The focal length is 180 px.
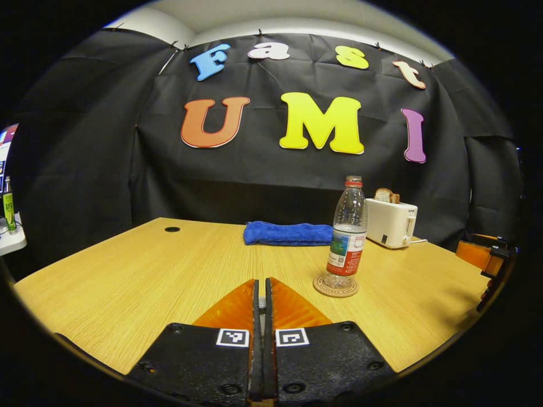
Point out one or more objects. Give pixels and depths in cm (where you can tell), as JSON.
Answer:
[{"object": "round coaster", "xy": [336, 293], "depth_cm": 24.9}, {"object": "water bottle", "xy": [348, 233]}, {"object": "white toaster", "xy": [392, 223], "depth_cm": 45.3}, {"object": "folded blue towel", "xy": [288, 233], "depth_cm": 52.0}]

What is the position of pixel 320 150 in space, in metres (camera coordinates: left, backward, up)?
(-0.191, -0.642, 0.233)

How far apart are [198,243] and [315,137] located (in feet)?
1.93

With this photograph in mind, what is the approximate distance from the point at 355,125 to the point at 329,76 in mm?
330

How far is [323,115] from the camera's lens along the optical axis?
63.0cm

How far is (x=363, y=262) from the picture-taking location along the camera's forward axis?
37.7 cm

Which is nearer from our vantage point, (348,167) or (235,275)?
(235,275)

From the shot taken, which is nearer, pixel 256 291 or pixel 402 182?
pixel 256 291

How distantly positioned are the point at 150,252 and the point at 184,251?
85mm

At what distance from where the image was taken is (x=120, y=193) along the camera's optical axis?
59.0cm

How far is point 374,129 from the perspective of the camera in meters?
0.61

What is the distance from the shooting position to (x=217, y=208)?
0.68 meters

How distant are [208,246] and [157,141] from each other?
2.079 feet

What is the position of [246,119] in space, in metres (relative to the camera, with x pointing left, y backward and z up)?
(0.098, -0.659, 0.393)

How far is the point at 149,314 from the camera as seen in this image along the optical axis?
0.482 ft

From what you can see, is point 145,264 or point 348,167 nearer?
point 145,264

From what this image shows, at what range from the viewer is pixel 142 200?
68.2cm

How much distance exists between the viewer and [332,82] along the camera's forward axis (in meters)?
0.62
